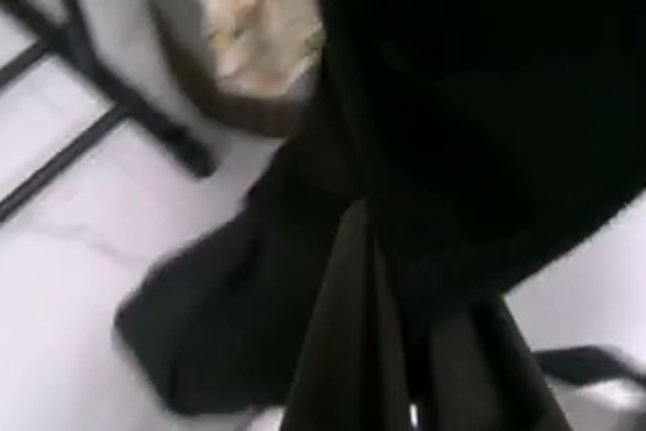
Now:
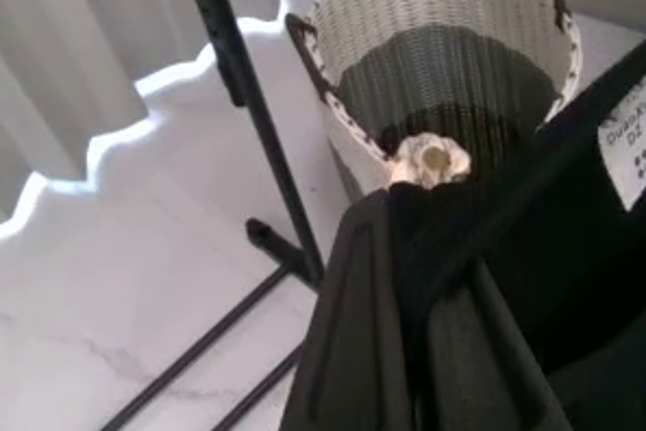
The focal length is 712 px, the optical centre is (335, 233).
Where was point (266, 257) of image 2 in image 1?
[14, 29]
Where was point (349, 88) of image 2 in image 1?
out of view
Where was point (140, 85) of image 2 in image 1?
out of view
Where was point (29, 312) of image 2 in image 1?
out of view
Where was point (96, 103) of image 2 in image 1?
out of view
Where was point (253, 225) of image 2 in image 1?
out of view
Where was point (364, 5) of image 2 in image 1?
out of view
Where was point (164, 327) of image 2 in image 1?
out of view
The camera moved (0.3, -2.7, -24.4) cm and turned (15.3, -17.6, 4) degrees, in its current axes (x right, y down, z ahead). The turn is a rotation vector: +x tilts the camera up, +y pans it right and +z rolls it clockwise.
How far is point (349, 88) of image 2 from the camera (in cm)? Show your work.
Same point in image 1: out of view, so can't triangulate
Estimated depth ≈ 113.2 cm
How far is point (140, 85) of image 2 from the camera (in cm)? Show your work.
Same point in image 1: out of view, so can't triangulate
Estimated depth ≈ 157.6 cm
